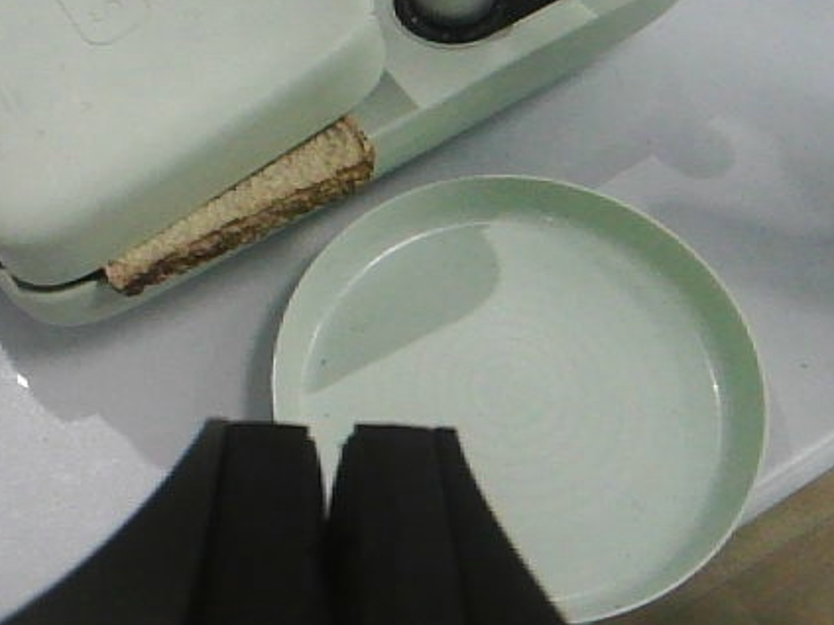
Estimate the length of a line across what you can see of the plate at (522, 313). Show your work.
True size ~ 18.2 cm
Edge pixels: (326, 249), (744, 500)
Size in the image = sqrt((744 - 326)**2 + (500 - 249)**2) = 488 px
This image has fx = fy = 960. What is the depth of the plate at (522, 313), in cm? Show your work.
Distance = focal length * true size / size in the image = 960 * 18.2 / 488 = 35.8 cm
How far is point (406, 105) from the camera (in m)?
0.386
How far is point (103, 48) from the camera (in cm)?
34.5
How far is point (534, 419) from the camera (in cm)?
37.3
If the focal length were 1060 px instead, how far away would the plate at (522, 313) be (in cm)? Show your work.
Distance = focal length * true size / size in the image = 1060 * 18.2 / 488 = 39.5 cm
